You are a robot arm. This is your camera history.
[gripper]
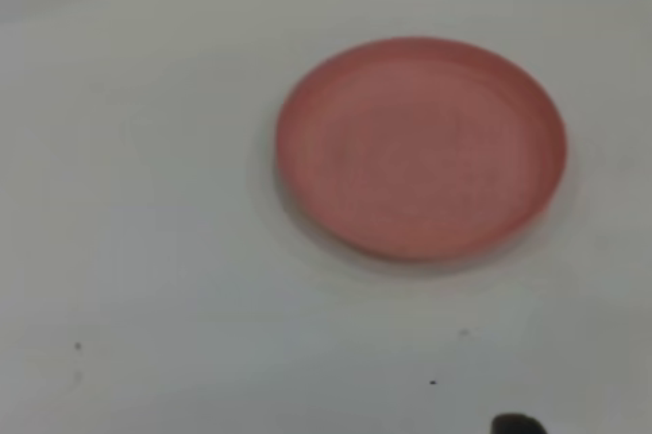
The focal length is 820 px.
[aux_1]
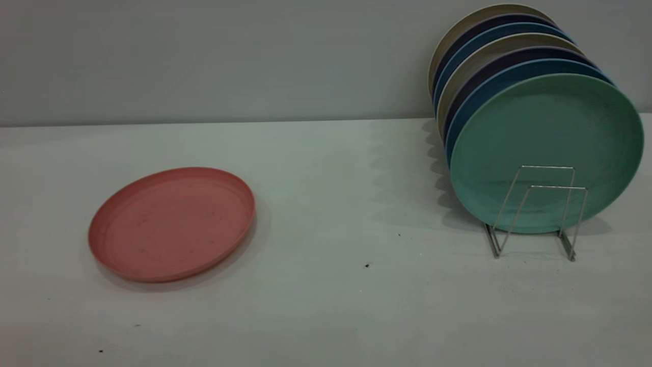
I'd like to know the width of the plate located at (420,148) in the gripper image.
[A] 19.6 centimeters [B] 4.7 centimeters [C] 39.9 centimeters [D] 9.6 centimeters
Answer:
A
